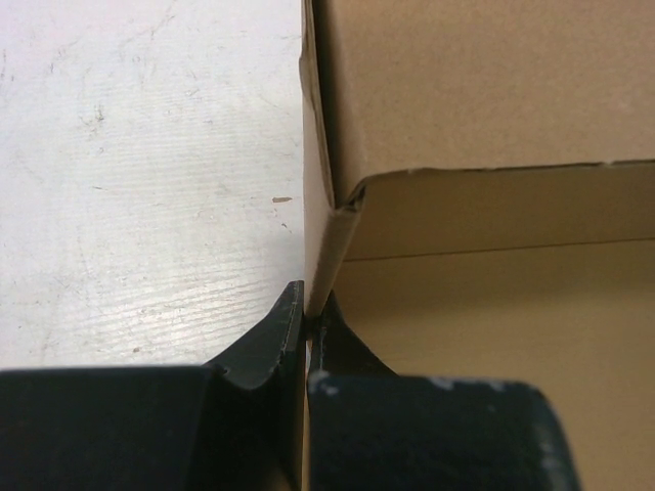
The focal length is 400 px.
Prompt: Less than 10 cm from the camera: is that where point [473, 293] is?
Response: no

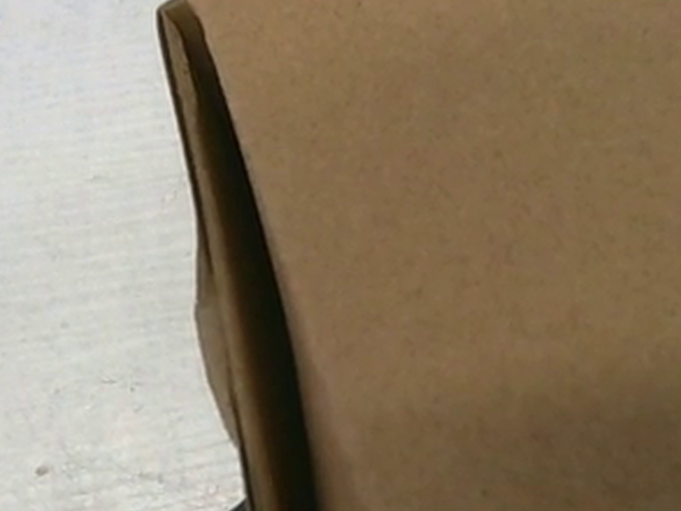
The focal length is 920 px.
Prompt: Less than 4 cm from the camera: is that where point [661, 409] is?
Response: no

